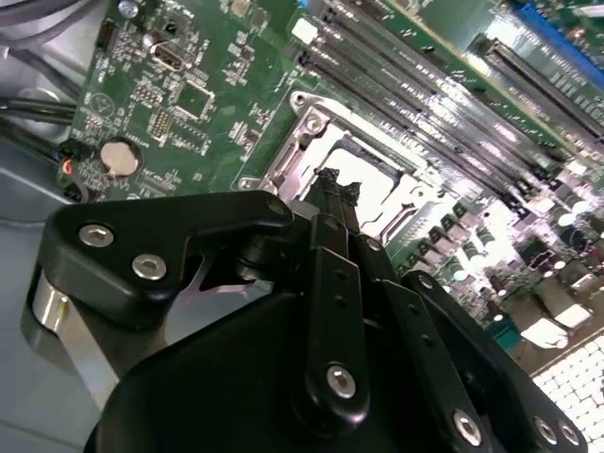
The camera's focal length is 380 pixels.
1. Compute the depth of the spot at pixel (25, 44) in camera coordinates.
around 19.3 cm
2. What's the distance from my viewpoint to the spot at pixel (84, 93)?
around 19.1 cm
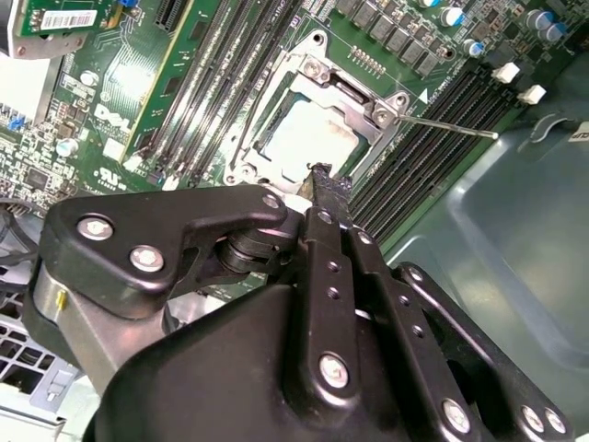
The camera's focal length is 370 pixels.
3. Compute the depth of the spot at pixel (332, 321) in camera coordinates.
around 7.4 cm
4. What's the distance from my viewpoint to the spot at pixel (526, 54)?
around 18.9 cm
